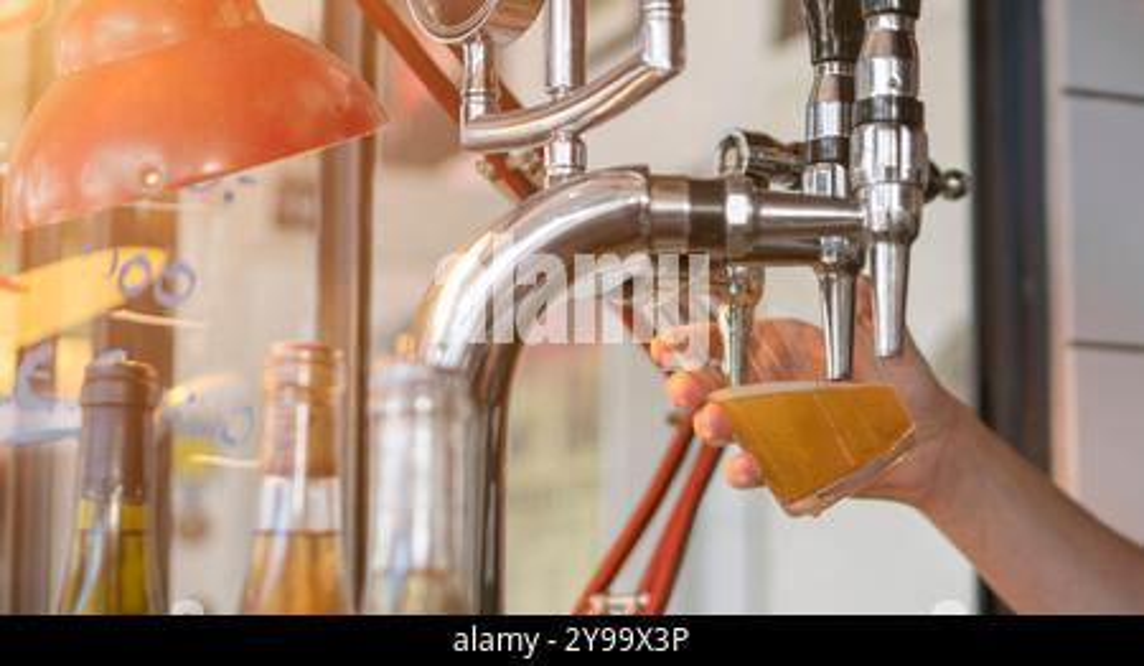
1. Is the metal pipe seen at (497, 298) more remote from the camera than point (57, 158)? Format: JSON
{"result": false}
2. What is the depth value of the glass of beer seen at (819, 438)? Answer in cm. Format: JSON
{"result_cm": 140.5}
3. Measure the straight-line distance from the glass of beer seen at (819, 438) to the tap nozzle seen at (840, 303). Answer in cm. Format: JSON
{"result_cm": 11.3}
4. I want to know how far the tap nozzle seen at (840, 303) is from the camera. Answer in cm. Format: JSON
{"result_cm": 148.5}
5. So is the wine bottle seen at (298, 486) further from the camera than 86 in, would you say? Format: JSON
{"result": false}
